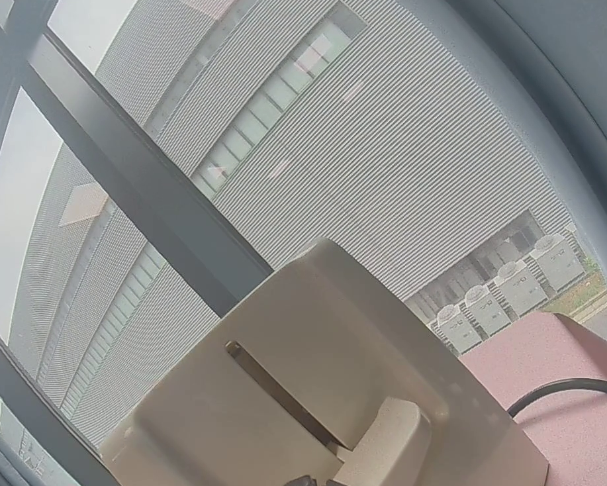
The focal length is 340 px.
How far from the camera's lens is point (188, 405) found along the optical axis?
0.312 feet

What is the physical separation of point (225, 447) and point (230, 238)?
0.61 metres

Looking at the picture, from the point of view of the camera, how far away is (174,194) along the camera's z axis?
2.218 feet

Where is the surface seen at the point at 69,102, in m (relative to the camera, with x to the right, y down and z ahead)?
(-0.504, -0.322, 0.671)

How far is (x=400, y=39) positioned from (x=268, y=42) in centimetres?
20.9

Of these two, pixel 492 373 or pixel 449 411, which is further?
pixel 492 373

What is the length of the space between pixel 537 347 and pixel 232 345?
22.0 cm

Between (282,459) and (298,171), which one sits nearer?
(282,459)

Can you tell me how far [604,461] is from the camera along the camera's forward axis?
102 mm

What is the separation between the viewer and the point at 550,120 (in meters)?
0.32

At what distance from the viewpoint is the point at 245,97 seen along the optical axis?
589 millimetres

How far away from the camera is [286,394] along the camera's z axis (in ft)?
0.35

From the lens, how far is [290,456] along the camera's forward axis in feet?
0.32

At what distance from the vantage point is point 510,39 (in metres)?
0.30

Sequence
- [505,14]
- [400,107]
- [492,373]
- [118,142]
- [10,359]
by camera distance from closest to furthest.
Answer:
[492,373]
[505,14]
[400,107]
[118,142]
[10,359]

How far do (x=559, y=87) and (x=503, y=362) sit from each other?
0.29 m

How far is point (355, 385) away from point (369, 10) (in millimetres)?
547

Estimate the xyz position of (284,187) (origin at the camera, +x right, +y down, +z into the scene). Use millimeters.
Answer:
(-33, -99, 616)

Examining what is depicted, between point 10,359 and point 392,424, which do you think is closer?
point 392,424

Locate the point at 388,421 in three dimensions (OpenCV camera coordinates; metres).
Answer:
(0.029, 0.060, 0.105)

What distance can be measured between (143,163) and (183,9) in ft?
0.99

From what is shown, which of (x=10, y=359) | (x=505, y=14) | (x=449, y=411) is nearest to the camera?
(x=449, y=411)

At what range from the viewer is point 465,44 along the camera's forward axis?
32.9 centimetres
